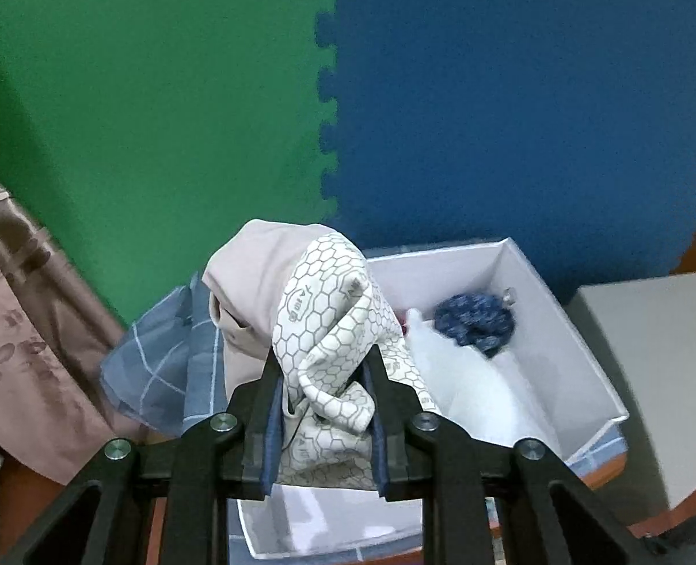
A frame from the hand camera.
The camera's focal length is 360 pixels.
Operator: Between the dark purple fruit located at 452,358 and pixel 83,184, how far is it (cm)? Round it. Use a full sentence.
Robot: I can't see the dark purple fruit here.
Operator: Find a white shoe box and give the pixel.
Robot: 559,333
